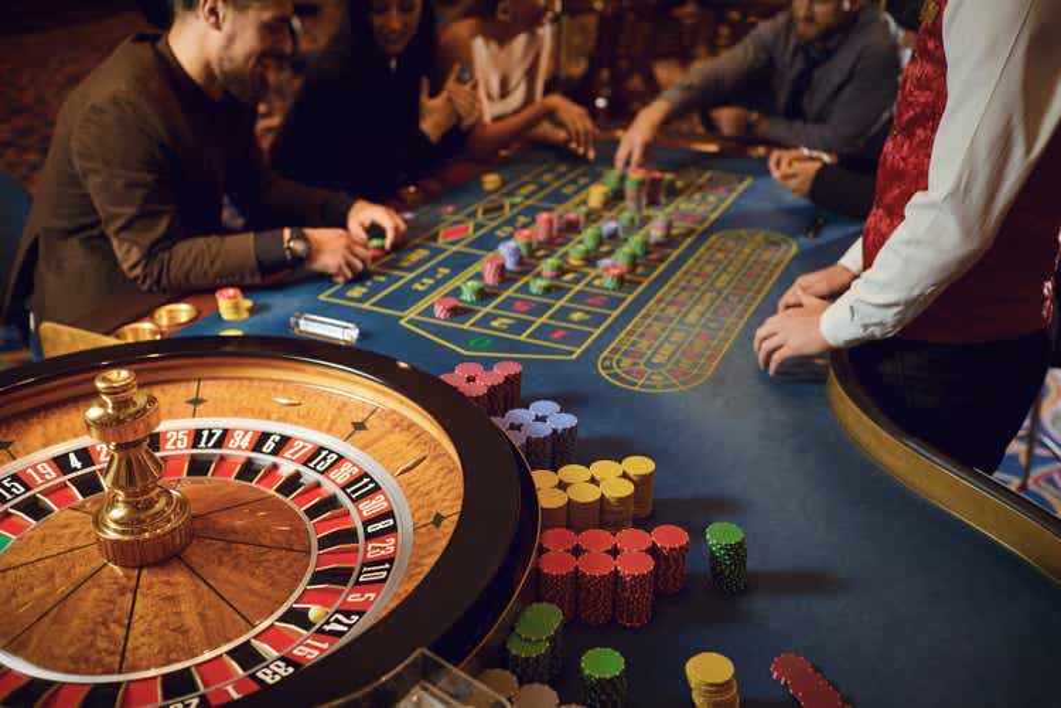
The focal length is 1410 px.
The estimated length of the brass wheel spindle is 0.17m.
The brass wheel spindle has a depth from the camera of 1.22m.
